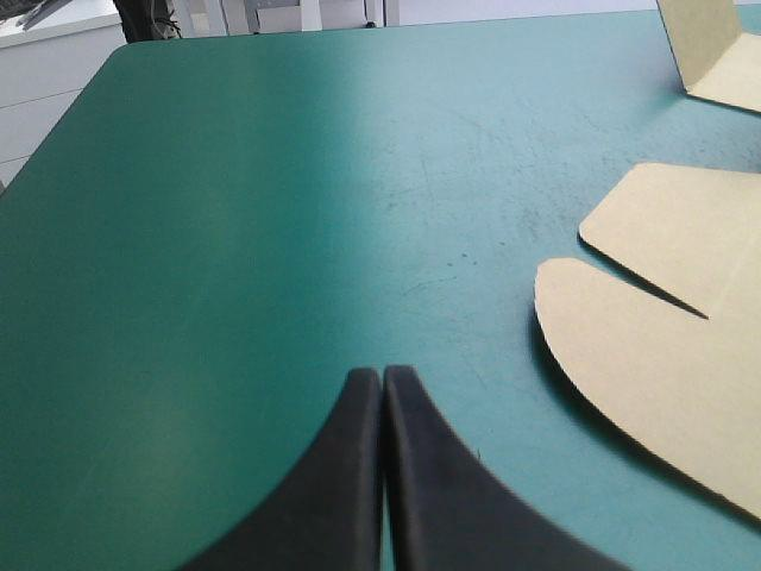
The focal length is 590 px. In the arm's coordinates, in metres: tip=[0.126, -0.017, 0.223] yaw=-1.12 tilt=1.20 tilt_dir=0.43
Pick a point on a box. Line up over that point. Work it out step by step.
Box: pixel (678, 370)
Where the gripper would land: below the image
Error right in the image ≈ 0.167 m
Error up in the image ≈ 0.126 m
Image right, in the arm's axes = (cos(yaw), sin(yaw)) = (cos(-1.12), sin(-1.12)) = (0.436, -0.900)
Image up, in the arm's axes = (-sin(yaw), cos(yaw)) = (0.900, 0.436)
Move = error right * image right + error up * image up = 0.167 * (0.436, -0.900) + 0.126 * (0.900, 0.436) = (0.186, -0.095) m
Target = tip + move = (0.126, -0.017) + (0.186, -0.095) = (0.312, -0.112) m
Distance to move = sqrt(0.186^2 + (-0.095)^2) = 0.209 m
Lined up before the move (within 0.02 m)? 0.209 >= 0.02, so no
